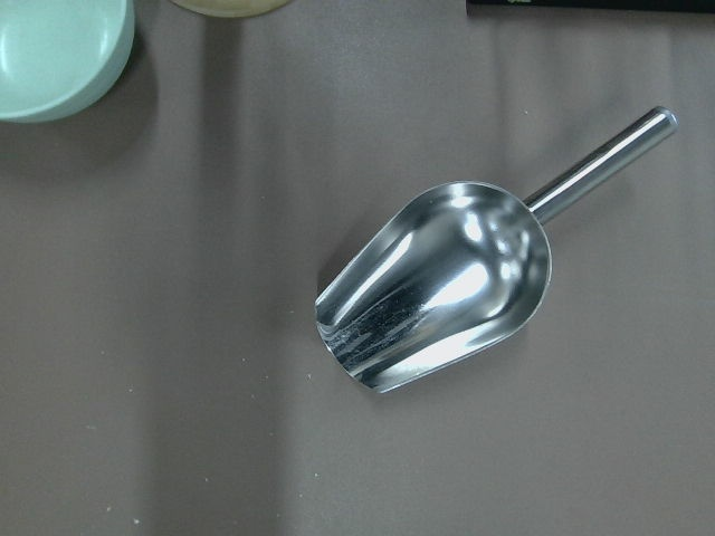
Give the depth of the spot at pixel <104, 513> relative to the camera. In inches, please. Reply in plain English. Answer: From the lens, the spot at pixel <104, 513> is about 12.9 in away.
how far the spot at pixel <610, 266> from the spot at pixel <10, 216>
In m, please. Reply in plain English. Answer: The distance of the spot at pixel <610, 266> from the spot at pixel <10, 216> is about 0.393 m.
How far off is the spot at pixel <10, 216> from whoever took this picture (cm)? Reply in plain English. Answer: The spot at pixel <10, 216> lies at roughly 33.6 cm from the camera.
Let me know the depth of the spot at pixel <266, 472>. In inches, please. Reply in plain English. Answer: The spot at pixel <266, 472> is at a depth of 13.0 in.
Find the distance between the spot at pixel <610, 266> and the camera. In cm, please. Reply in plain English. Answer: The camera sees the spot at pixel <610, 266> at a depth of 33.9 cm.
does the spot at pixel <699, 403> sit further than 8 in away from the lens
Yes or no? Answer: Yes
